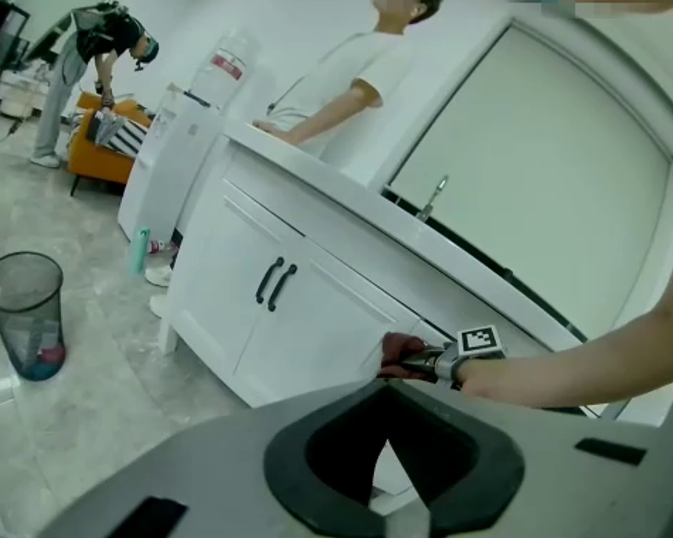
cloth (x, y) ... (403,351)
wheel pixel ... not in view
the spot at pixel (189,205) range from camera ... 1209 millimetres
cabinet pixel ... (242,306)
the spot at pixel (299,256) distance from lens ... 454 millimetres
